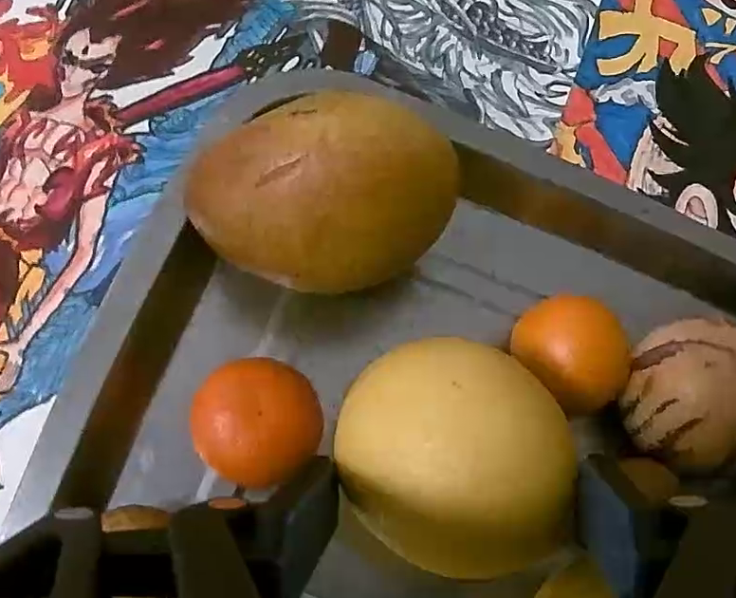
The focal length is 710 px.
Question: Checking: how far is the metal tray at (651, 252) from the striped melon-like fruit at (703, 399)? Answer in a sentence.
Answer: The metal tray at (651, 252) and the striped melon-like fruit at (703, 399) sit about 6.6 cm from each other.

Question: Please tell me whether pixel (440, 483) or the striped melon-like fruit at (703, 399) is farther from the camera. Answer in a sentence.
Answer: In terms of distance to the camera, between pixel (440, 483) and the striped melon-like fruit at (703, 399) the larger belongs to the striped melon-like fruit at (703, 399).

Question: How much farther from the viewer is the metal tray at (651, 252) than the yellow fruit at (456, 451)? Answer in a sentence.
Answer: With the yellow fruit at (456, 451) set to zero depth, the metal tray at (651, 252) sits at 8.4 cm.

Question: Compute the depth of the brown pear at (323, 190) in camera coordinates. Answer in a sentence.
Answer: The range from the camera to the brown pear at (323, 190) is 16.9 cm.

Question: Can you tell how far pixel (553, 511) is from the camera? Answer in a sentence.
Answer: Pixel (553, 511) appears at a camera distance of 13.7 cm.

